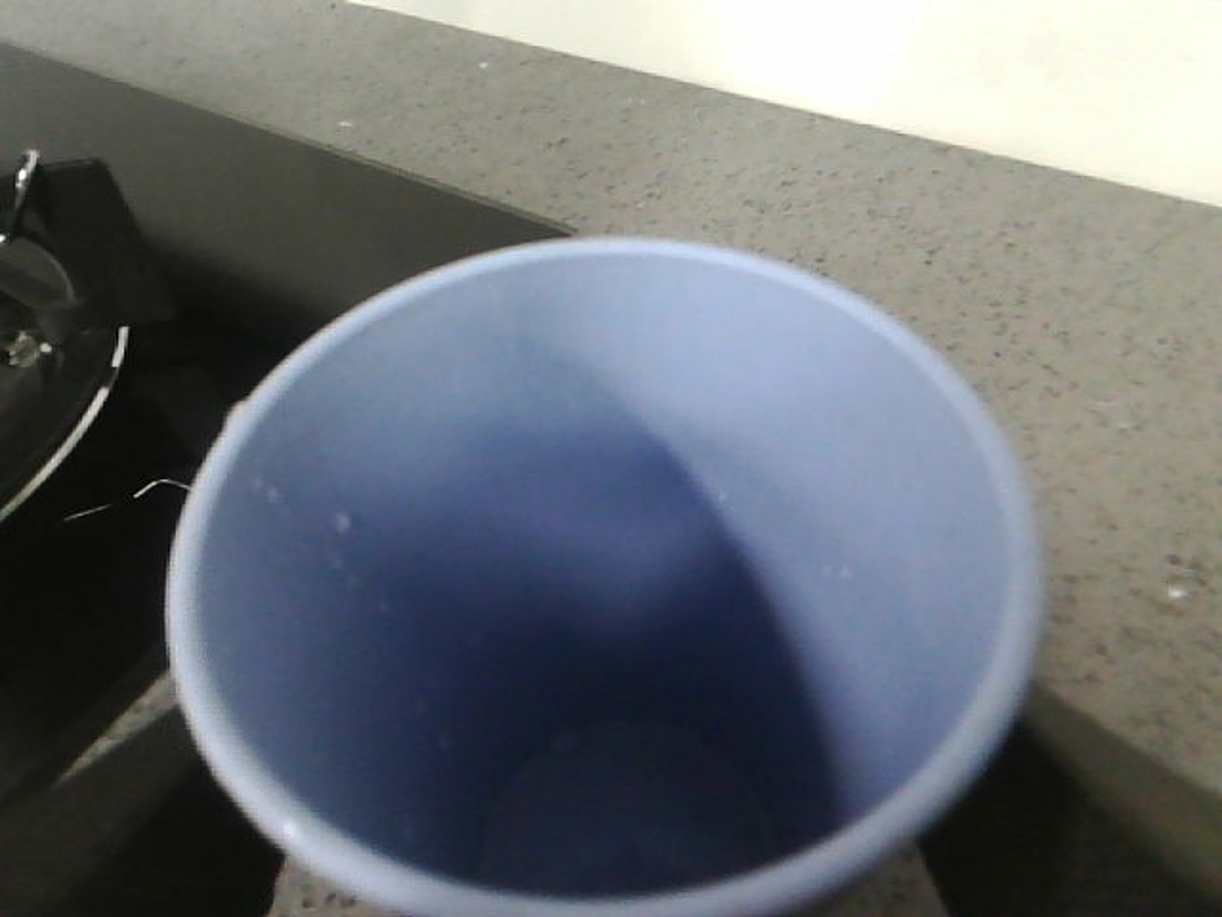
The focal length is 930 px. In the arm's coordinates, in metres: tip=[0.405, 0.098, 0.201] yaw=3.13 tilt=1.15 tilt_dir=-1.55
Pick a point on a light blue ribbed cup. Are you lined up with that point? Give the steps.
Light blue ribbed cup: pixel (604, 577)
Spot straight below the gripper: (650, 862)
Offset right in the picture ≈ -0.003 m
Offset up in the picture ≈ 0.025 m
Picture right, in the arm's axes = (cos(yaw), sin(yaw)) = (cos(3.13), sin(3.13)) = (-1.000, 0.012)
Picture up, in the arm's axes = (-sin(yaw), cos(yaw)) = (-0.012, -1.000)
Move = offset right × picture right + offset up × picture up = -0.003 × (-1.000, 0.012) + 0.025 × (-0.012, -1.000) = (0.003, -0.025) m
Target = tip + move = (0.405, 0.098) + (0.003, -0.025) = (0.408, 0.073) m
Distance to move = √(0.003² + (-0.025)²) = 0.025 m
Lined up (within 0.02 m)? 0.025 ≥ 0.02, so no
